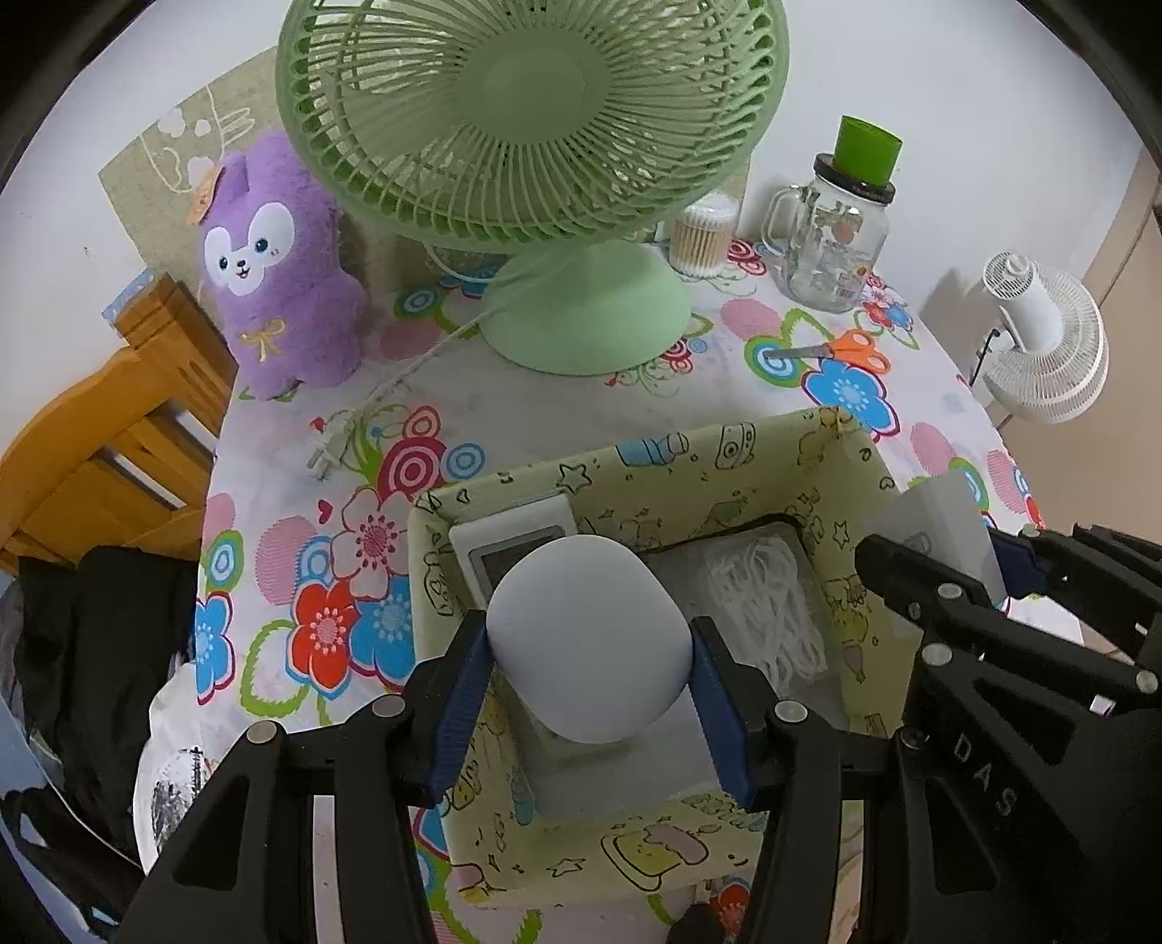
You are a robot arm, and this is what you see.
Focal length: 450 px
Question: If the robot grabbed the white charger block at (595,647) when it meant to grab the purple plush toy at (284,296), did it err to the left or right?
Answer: Right.

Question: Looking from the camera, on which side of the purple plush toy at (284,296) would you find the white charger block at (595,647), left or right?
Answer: Right.

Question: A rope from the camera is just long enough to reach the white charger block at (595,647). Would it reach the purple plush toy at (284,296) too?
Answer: No.

